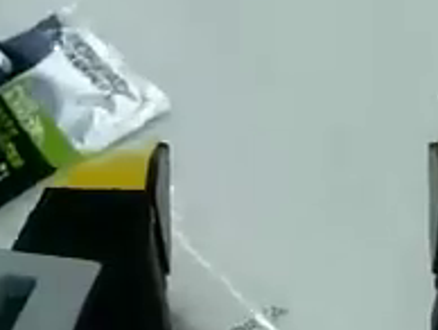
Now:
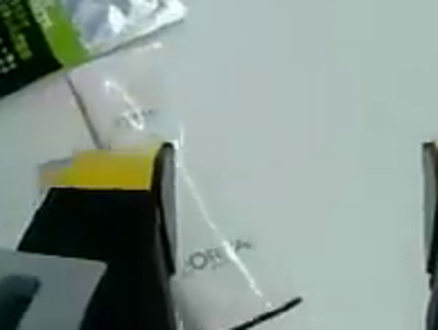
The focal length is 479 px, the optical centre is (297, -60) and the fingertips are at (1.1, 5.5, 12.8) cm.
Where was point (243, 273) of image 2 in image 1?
out of view
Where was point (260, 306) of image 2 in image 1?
out of view
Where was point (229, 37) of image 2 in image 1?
[216, 123]
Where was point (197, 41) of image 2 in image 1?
[186, 131]
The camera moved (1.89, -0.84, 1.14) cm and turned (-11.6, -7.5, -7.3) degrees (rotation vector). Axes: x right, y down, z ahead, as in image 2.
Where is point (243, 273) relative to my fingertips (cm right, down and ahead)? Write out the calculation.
Match in image 1: out of view, so can't triangulate
Estimated depth ≈ 17.0 cm
Right of the camera ≈ -2.4 cm
Down from the camera ≈ 14.5 cm
Offset = (right, down, depth) − fingertips = (-2.4, 14.5, 17.0) − (1.1, 5.5, 12.8) = (-3.5, 9.0, 4.2) cm
If I closed now, would that point be between the fingertips? no
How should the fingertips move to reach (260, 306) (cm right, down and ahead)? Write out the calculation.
Match in image 1: out of view, so can't triangulate
Estimated depth ≈ 15.8 cm
Right of the camera ≈ -1.6 cm
Down from the camera ≈ 15.5 cm
Offset = (right, down, depth) − fingertips = (-1.6, 15.5, 15.8) − (1.1, 5.5, 12.8) = (-2.7, 10.0, 3.0) cm
If I closed now, would that point be between the fingertips? no
